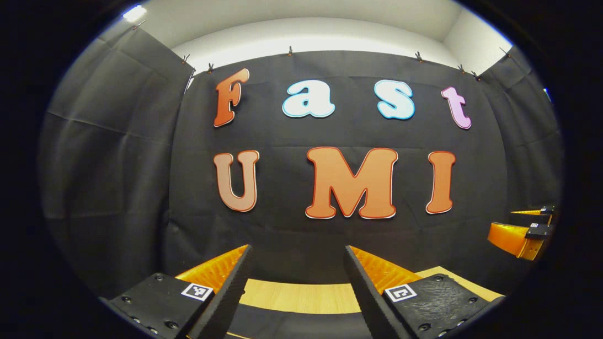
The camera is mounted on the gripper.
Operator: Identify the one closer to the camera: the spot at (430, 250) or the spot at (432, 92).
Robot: spot at (430, 250)
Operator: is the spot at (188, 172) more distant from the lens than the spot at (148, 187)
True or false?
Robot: True
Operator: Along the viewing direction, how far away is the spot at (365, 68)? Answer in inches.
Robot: 30.3
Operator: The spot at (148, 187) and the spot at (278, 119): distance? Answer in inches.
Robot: 32.5
